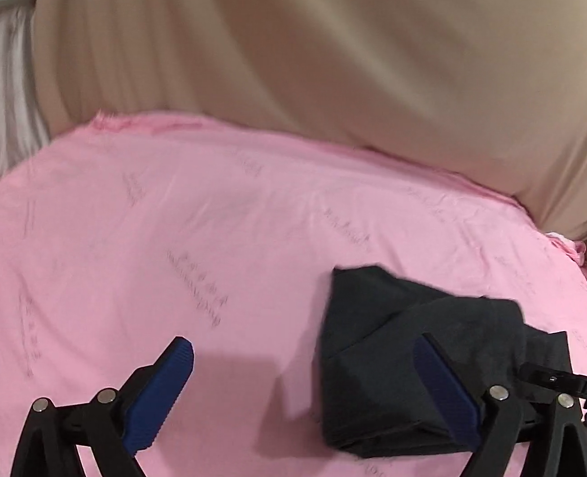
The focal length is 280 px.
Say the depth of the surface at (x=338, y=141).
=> It's about 54.2 cm away.
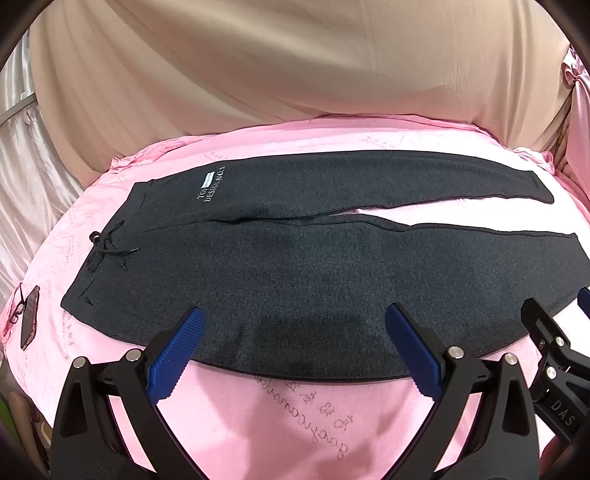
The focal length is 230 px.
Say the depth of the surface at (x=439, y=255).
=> It's about 19.6 cm away.
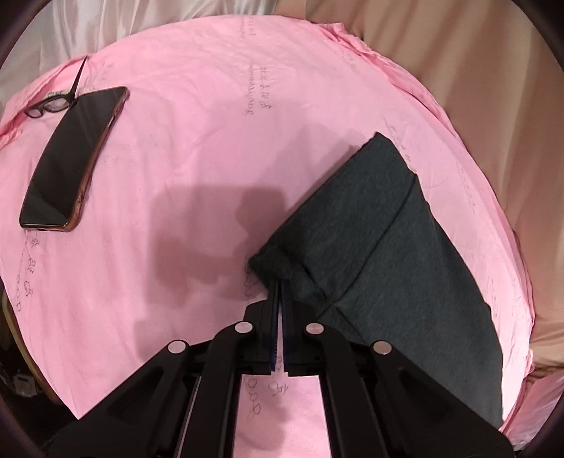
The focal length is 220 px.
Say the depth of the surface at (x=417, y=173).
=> It's about 25.1 cm away.
